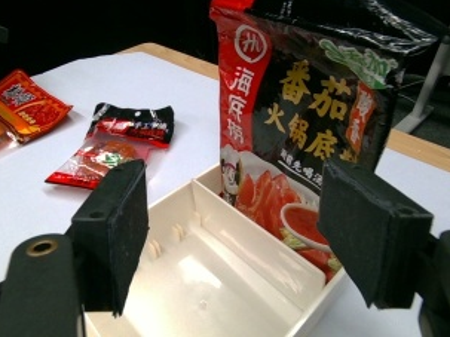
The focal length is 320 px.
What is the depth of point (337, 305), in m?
0.24
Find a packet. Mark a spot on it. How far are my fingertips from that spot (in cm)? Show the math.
Where the fingertips would meet: at (231, 183), depth ≈ 11.2 cm
Packet: at (128, 132), depth ≈ 41.3 cm
Ahead = object depth − fingertip depth = 41.3 − 11.2 = 30.1 cm
Right of the fingertips ≈ -10.7 cm
Down from the fingertips ≈ -4.3 cm
Total distance = √(ahead² + right² + down²) = √(30.1² + (-10.7)² + (-4.3)²) = 32.2 cm
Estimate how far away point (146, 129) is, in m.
0.42
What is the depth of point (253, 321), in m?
0.23
